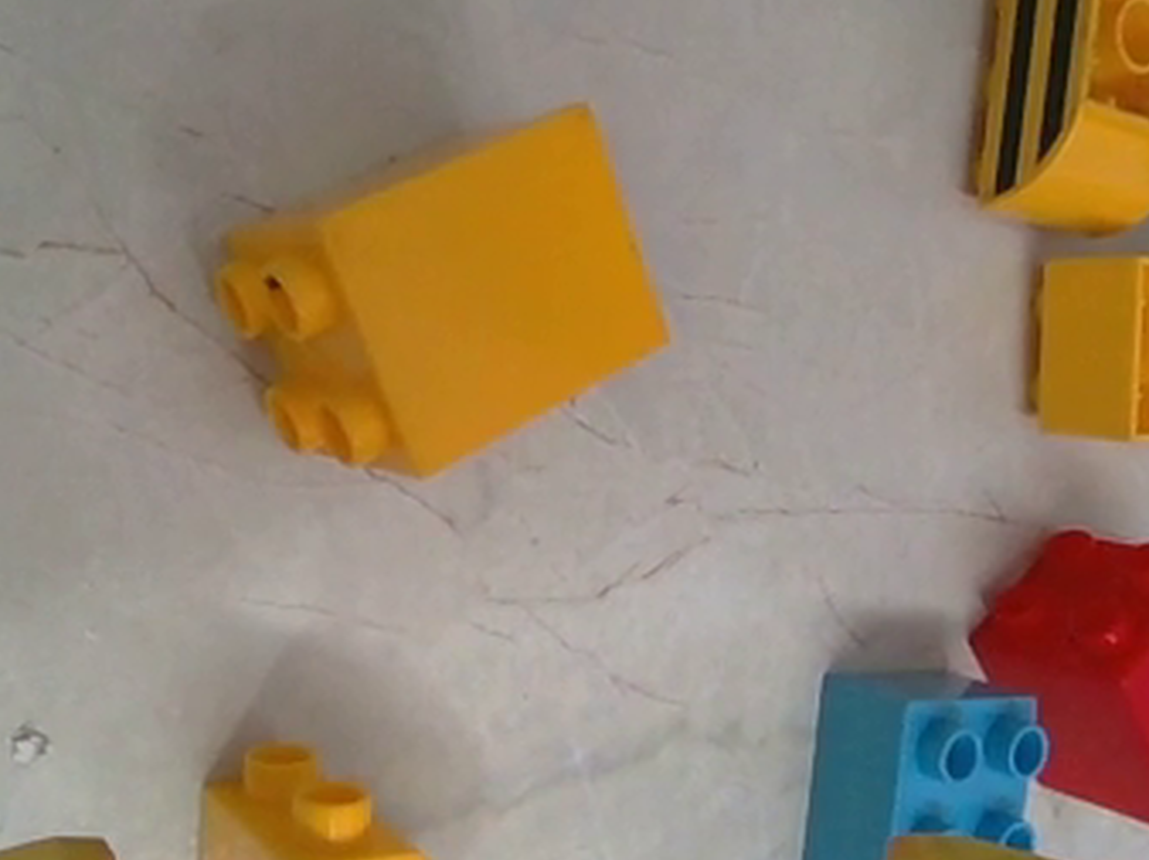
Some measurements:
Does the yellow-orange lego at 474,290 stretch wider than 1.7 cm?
Yes
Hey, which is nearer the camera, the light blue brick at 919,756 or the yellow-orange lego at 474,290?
yellow-orange lego
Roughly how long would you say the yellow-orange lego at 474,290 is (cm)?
4.6
